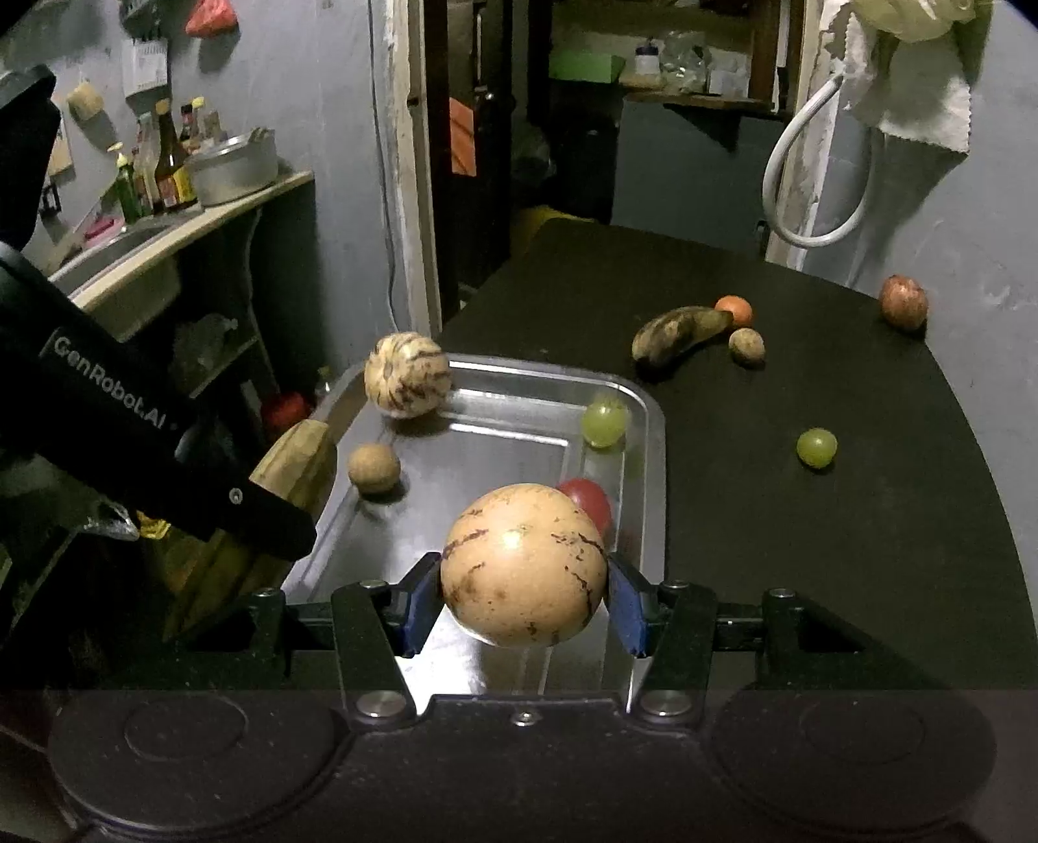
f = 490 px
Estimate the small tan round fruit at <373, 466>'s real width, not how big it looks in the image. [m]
0.028 m
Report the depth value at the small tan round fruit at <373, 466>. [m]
0.237 m
